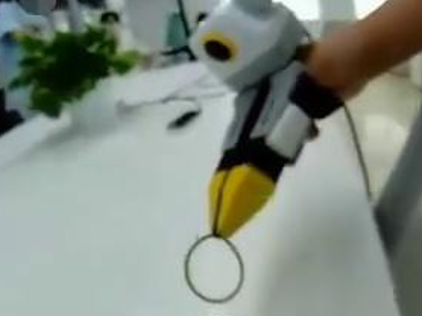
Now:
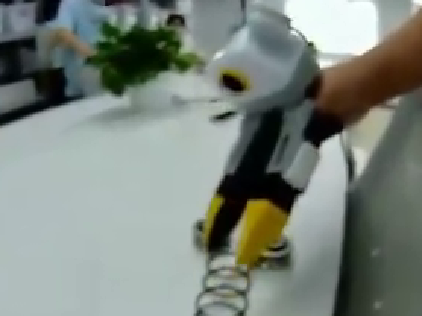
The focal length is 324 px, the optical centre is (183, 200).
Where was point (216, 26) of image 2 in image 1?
[152, 16]
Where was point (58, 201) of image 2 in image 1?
out of view
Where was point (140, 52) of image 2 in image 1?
[72, 61]
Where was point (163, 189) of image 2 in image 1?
[129, 256]
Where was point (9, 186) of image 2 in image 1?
out of view
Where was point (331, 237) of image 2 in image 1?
[384, 299]
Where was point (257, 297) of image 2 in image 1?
out of view
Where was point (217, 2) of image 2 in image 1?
out of view
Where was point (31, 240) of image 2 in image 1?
out of view
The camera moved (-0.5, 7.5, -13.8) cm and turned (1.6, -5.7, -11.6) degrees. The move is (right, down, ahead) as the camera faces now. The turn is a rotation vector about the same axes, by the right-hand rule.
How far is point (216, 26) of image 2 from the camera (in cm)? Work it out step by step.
In image 1: (152, 16)
Lens distortion: too large to triangulate
Estimated depth: about 484.9 cm
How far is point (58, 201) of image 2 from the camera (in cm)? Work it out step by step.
In image 1: out of view, so can't triangulate
Estimated depth: about 45.8 cm
